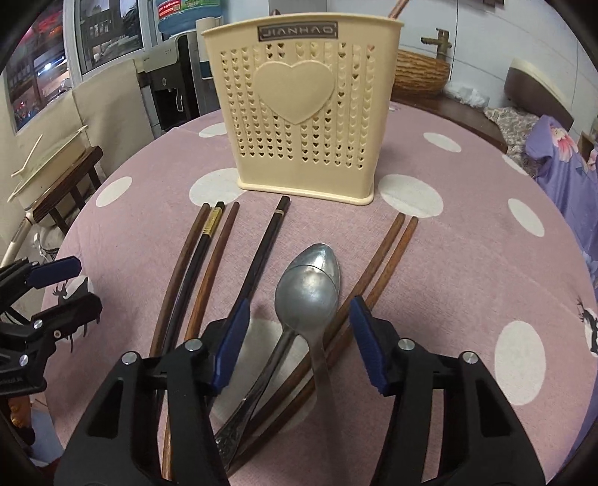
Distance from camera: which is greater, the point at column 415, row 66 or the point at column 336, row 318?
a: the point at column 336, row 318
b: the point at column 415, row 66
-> b: the point at column 415, row 66
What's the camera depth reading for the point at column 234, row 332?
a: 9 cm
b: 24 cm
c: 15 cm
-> a: 9 cm
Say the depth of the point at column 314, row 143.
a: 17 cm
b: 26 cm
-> a: 17 cm
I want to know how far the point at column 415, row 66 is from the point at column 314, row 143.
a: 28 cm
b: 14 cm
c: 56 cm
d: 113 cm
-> c: 56 cm
